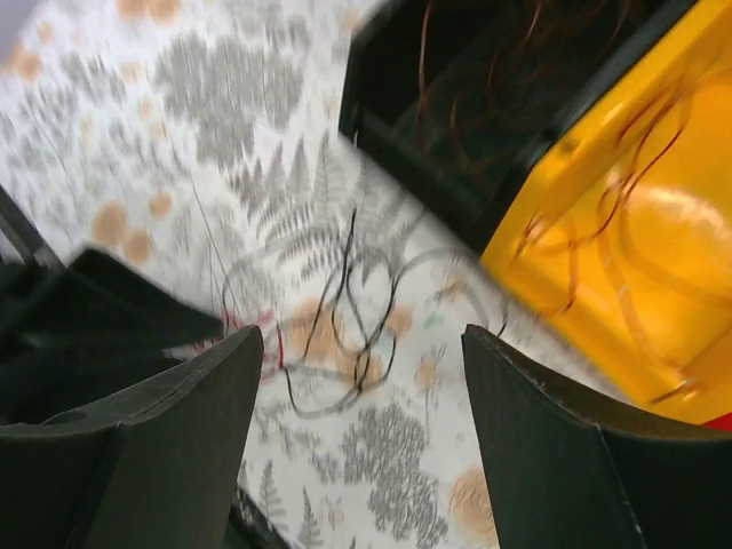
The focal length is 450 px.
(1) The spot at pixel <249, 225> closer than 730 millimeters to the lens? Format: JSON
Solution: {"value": true}
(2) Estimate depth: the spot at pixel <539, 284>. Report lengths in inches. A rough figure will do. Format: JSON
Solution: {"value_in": 9}
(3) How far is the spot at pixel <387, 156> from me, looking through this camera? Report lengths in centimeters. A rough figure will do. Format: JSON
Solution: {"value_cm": 26}
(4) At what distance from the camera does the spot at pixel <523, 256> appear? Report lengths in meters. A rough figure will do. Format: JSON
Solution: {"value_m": 0.22}
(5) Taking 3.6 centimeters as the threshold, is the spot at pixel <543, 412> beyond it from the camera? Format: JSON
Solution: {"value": true}
